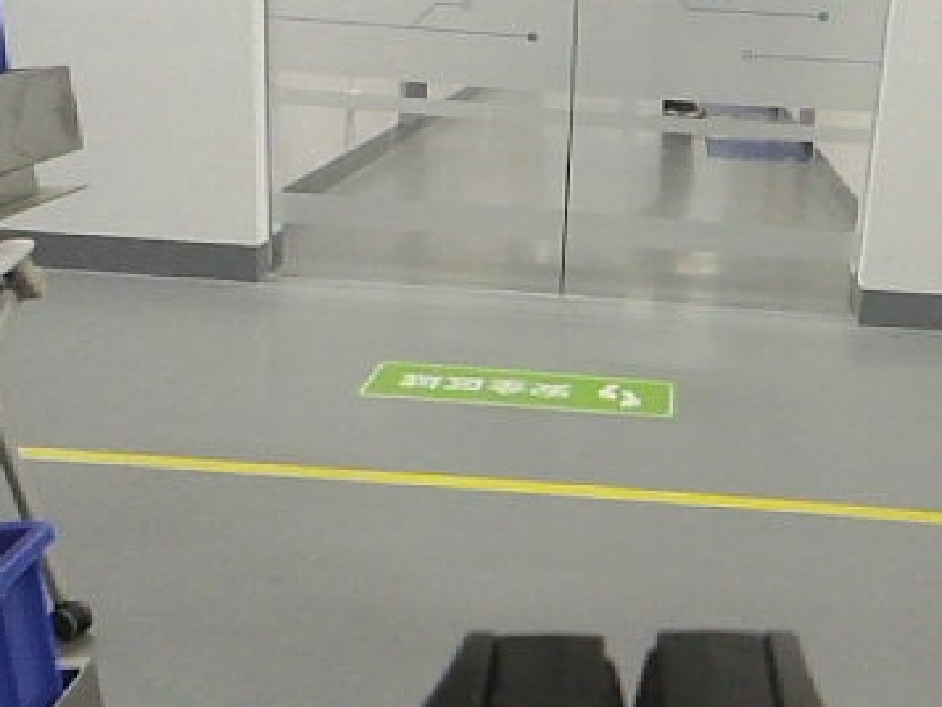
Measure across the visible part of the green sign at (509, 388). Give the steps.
Physical size: about 76.9 cm
Edges: (366, 378), (673, 400)
Size in the image = sqrt((673 - 366)^2 + (400 - 378)^2) = 308 px
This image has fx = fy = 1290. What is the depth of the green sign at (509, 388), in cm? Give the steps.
Distance = focal length * physical size / size in the image = 1290 * 76.9 / 308 = 322.1 cm
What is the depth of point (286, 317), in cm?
370.6
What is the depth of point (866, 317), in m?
4.02
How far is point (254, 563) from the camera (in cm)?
222.9
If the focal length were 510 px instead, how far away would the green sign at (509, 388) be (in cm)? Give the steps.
Distance = focal length * physical size / size in the image = 510 * 76.9 / 308 = 127.3 cm
